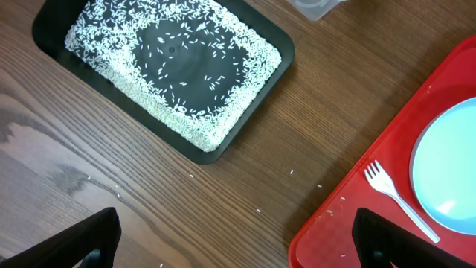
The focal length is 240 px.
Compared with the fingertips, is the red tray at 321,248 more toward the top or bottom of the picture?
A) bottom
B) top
A) bottom

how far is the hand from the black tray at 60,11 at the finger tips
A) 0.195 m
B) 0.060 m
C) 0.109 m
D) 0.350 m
D) 0.350 m

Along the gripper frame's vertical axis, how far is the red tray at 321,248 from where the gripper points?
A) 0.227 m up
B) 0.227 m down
B) 0.227 m down

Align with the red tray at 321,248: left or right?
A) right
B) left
A) right

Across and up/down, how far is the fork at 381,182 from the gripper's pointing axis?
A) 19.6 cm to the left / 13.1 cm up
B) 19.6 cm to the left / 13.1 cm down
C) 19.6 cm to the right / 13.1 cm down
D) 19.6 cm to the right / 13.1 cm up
C) 19.6 cm to the right / 13.1 cm down

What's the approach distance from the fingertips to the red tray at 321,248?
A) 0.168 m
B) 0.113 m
A) 0.168 m

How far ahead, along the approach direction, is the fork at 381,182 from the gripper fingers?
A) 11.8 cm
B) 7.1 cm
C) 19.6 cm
C) 19.6 cm

